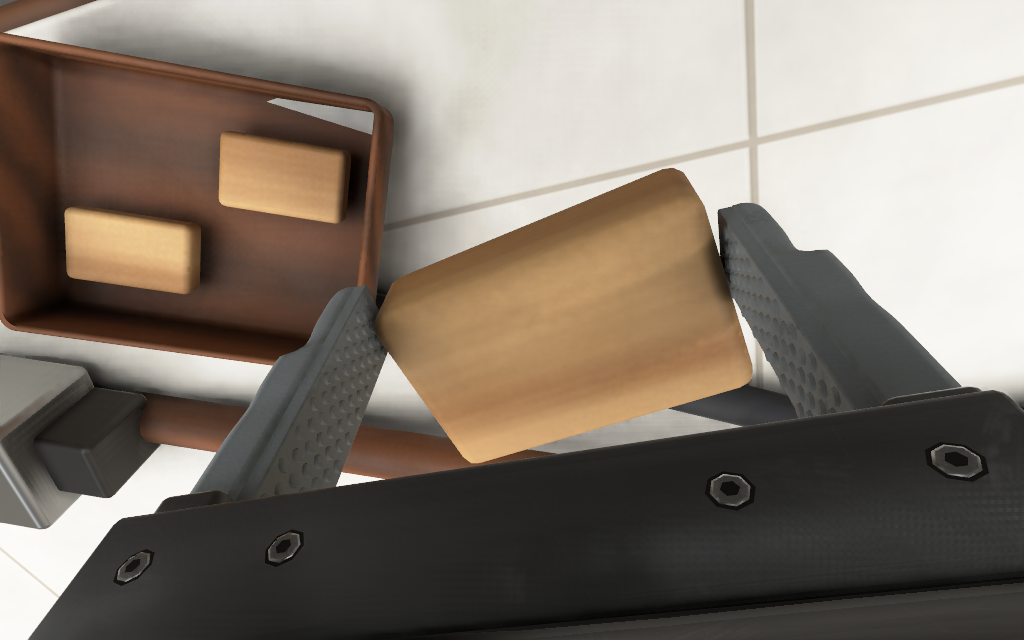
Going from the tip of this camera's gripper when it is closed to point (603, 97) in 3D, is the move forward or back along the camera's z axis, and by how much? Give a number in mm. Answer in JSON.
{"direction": "forward", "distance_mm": 74}

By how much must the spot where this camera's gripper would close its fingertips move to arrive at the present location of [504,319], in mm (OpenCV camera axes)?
(-10, 11, -9)

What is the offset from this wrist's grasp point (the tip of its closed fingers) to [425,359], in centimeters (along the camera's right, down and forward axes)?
(-3.1, 2.2, -0.1)

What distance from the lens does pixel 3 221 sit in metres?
0.21

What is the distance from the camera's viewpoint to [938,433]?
0.06m

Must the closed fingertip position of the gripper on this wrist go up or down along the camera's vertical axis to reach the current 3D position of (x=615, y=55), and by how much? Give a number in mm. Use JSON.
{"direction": "up", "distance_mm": 92}

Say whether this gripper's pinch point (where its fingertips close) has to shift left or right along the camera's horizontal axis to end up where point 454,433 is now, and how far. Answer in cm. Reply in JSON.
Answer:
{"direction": "left", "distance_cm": 2.5}

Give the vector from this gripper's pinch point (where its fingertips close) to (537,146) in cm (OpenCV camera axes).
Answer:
(0.3, -6.3, 8.6)

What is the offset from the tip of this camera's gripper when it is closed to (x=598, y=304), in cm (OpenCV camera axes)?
(1.4, 0.7, -1.3)

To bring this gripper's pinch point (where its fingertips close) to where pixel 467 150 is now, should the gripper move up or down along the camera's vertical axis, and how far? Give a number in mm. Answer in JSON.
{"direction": "up", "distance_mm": 62}

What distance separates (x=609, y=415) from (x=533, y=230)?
0.06m

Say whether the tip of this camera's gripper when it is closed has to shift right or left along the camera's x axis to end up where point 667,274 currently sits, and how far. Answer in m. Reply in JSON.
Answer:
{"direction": "right", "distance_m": 0.029}

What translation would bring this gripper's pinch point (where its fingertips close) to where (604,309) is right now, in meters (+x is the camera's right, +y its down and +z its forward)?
(0.015, 0.008, -0.013)

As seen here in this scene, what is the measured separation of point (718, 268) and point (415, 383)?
8.5 cm

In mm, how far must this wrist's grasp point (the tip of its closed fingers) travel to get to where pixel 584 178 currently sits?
109

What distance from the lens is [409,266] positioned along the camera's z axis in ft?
0.90

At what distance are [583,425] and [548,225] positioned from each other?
0.06m

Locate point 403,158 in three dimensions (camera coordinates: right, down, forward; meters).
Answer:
(-0.047, -0.071, 0.244)

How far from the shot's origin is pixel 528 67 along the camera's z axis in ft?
0.73

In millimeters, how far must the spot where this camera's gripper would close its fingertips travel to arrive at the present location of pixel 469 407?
42
